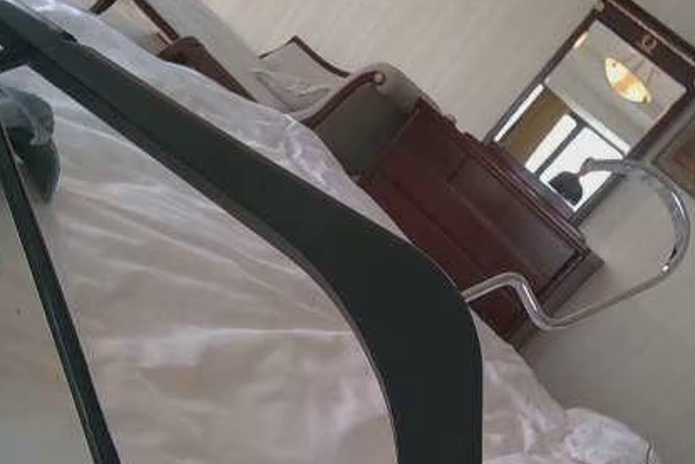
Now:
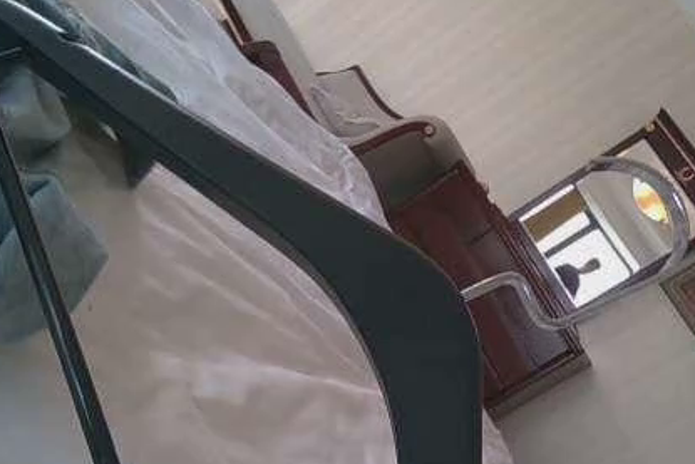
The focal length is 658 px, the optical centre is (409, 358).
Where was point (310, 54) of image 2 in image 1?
[248, 39]
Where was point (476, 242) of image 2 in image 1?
[458, 175]
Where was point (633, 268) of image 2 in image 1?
[620, 154]
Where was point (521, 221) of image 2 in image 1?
[499, 141]
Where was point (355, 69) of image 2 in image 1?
[295, 40]
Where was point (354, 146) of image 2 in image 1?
[310, 117]
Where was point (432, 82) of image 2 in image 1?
[373, 29]
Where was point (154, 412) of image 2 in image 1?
[99, 386]
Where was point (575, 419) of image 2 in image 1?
[602, 319]
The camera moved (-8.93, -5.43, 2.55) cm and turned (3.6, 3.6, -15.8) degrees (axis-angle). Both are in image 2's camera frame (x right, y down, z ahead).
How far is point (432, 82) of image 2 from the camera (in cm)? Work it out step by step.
Same point in image 1: (373, 29)
Lens distortion: small
Corrected for the turn = (373, 29) rotated by (-3.6, -3.6, 15.8) degrees = (417, 75)
Shift in x = 417 − 432 = -15 px
Pixels from centre = 417 − 409 = 8 px
Depth = (focal length × move right − pixels from centre × move ahead) ÷ shift = (658 × (-8.93) − 8 × 2.55) ÷ (-15) = (-5875.94 − 20.4) ÷ (-15) = -5896.34 ÷ (-15) = 393.1 cm
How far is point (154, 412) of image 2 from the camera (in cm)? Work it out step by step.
Same point in image 1: (99, 386)
Lens distortion: small
Corrected for the turn = (99, 386) rotated by (-3.6, -3.6, 15.8) degrees = (46, 334)
Shift in x = 46 − 154 = -108 px
Pixels from centre = 46 − 409 = -363 px
Depth = (focal length × move right − pixels from centre × move ahead) ÷ shift = (658 × (-8.93) − (-363) × 2.55) ÷ (-108) = (-5875.94 − (-925.65)) ÷ (-108) = -4950.29 ÷ (-108) = 45.8 cm
